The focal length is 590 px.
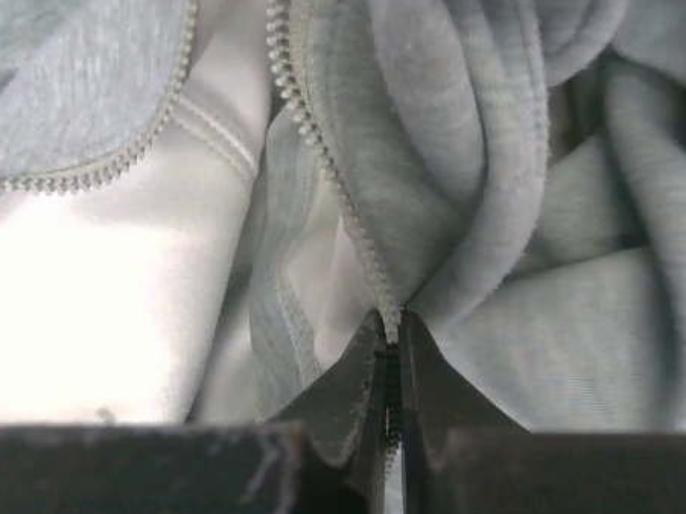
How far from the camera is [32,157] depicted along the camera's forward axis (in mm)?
146

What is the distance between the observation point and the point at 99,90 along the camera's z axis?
5.77 inches

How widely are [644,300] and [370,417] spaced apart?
11.2 cm

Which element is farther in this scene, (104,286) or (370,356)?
(104,286)

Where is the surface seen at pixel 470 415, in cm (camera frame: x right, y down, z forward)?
(1.8, 2.2, 8.2)

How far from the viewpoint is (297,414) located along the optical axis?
0.279 ft

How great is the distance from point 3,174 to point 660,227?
16.8 cm

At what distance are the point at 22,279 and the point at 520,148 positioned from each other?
0.164 meters

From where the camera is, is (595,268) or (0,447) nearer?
(0,447)

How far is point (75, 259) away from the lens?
0.656ft

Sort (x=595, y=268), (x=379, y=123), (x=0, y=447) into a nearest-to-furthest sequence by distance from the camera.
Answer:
(x=0, y=447) → (x=379, y=123) → (x=595, y=268)

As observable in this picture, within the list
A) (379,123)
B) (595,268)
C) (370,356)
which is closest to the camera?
(370,356)

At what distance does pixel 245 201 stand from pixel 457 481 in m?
0.183

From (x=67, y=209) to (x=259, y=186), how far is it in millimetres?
62

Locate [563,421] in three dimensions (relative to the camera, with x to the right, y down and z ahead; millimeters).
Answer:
(62, 46, 160)

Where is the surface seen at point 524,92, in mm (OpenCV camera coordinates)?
(38, -35, 122)

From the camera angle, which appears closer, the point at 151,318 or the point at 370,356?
the point at 370,356

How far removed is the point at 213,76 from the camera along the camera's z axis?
0.199m

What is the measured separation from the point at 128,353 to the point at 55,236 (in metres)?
0.045

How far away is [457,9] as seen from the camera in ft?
0.381

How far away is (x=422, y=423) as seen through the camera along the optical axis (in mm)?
79

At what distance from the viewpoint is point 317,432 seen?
0.077 meters

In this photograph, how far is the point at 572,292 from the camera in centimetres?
16.9
